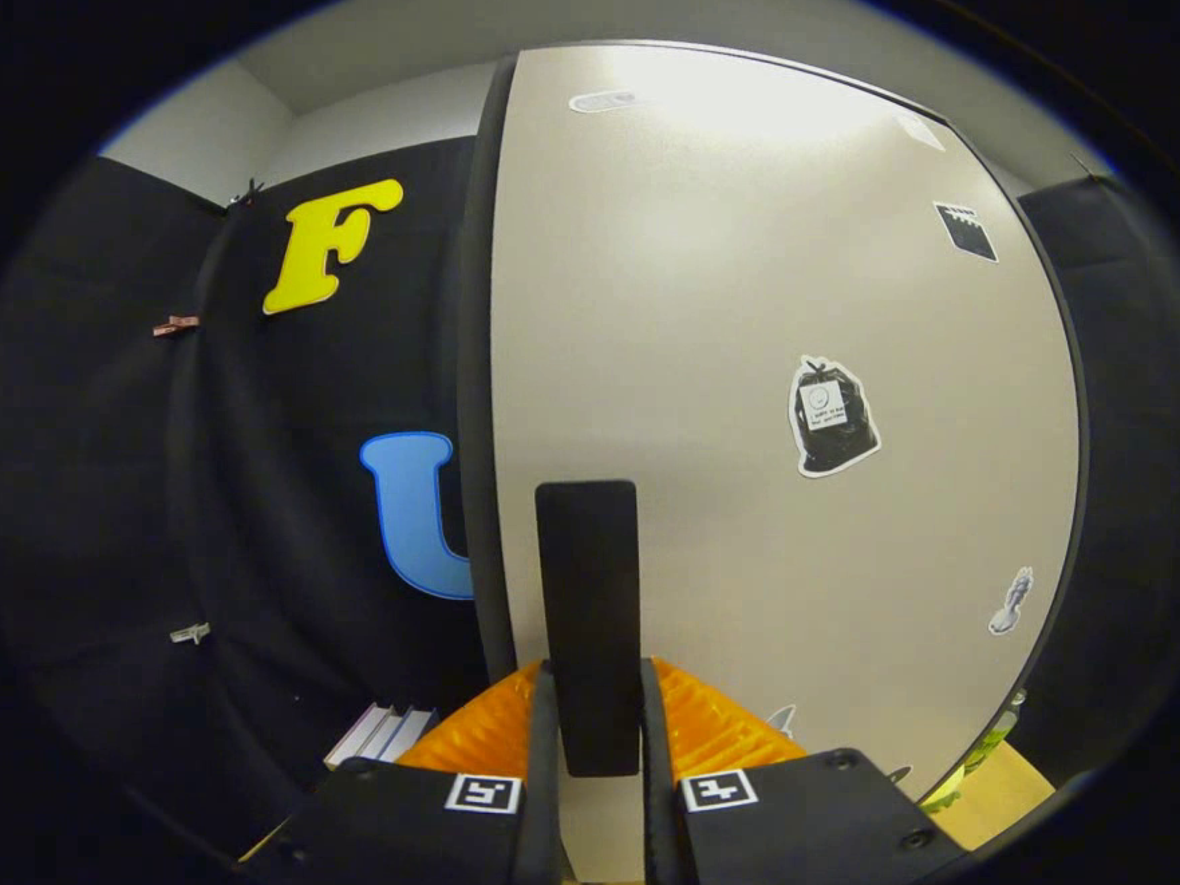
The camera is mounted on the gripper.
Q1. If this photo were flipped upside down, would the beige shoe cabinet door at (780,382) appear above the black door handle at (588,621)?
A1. no

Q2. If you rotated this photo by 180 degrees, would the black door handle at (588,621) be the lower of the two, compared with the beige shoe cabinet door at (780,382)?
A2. no

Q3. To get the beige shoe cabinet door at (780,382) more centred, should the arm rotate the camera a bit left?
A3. no

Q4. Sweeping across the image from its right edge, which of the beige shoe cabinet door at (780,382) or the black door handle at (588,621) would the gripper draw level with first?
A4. the beige shoe cabinet door

